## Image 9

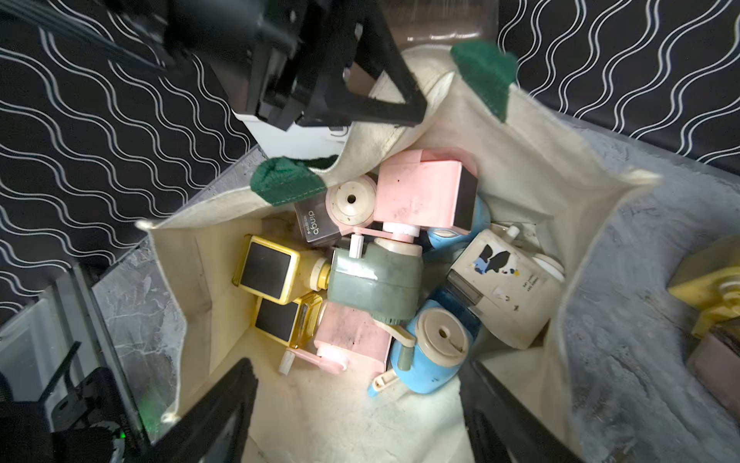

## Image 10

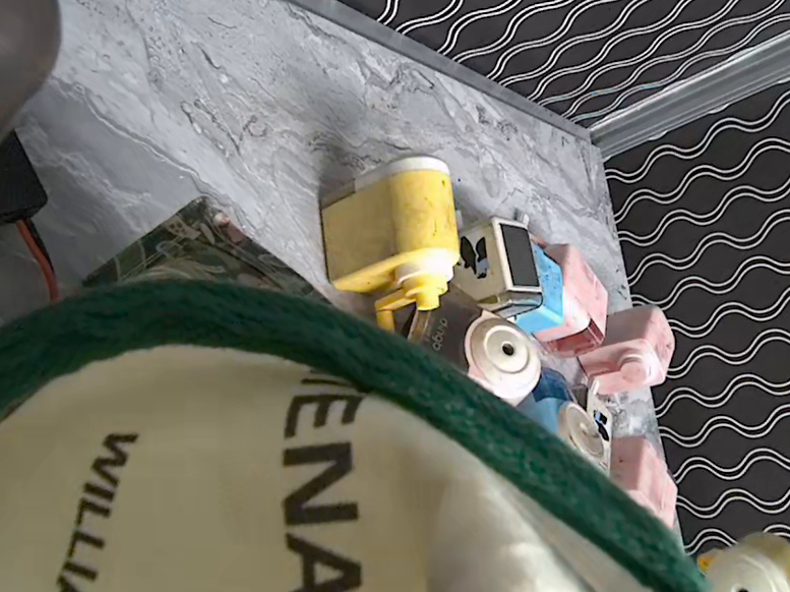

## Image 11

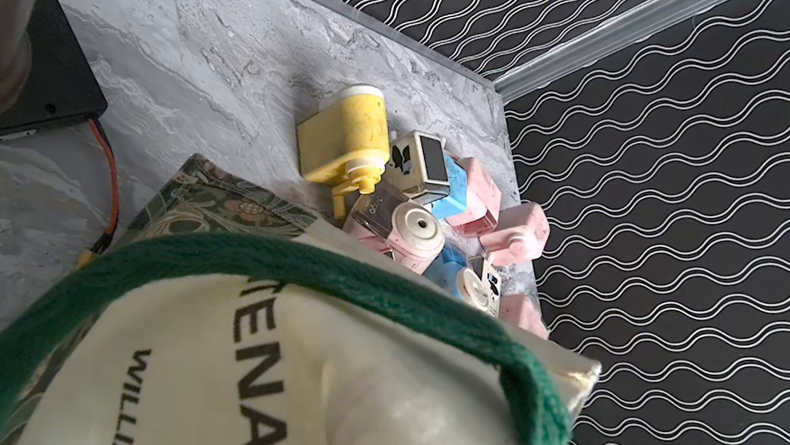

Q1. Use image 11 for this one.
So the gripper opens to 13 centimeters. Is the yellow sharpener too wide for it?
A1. No.

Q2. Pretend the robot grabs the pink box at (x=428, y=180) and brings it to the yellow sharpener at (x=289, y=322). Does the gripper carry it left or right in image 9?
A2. Left.

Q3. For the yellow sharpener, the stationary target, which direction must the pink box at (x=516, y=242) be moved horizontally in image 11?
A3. Left.

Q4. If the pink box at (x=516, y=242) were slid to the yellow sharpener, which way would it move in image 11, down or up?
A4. Up.

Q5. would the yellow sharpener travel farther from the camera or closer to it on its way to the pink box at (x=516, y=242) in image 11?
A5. Farther.

